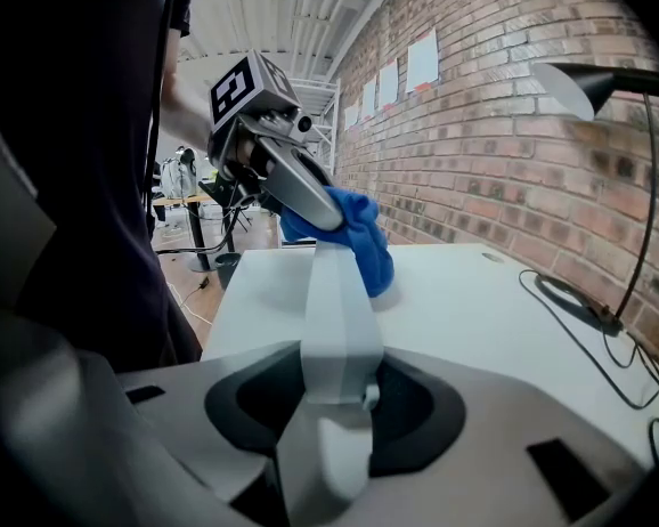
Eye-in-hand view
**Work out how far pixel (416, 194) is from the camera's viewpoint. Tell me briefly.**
That's 0.649 m.

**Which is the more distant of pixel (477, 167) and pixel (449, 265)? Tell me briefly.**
Pixel (477, 167) lies farther out.

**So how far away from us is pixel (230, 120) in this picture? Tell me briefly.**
Roughly 0.106 m from the viewpoint.

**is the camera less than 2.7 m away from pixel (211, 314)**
Yes.

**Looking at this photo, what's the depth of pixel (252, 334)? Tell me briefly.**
That's 0.125 m.

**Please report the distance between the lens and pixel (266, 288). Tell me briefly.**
Around 0.180 m.

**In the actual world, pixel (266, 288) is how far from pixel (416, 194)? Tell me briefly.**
About 0.717 m, straight-line.

